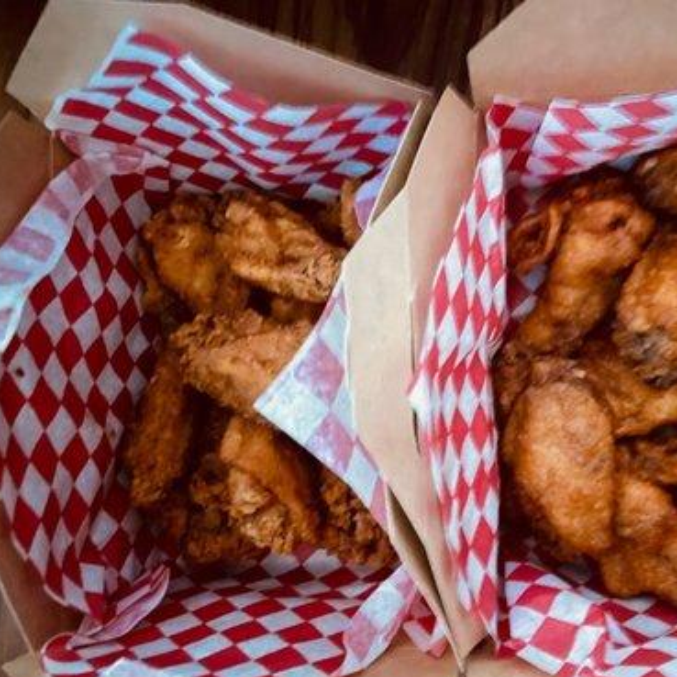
Along the camera's viewing axis, the brown cardboard flap @ (393, 355) is 52.4cm out.
The span of the brown cardboard flap @ (393, 355) along its longest direction is 19.5cm.
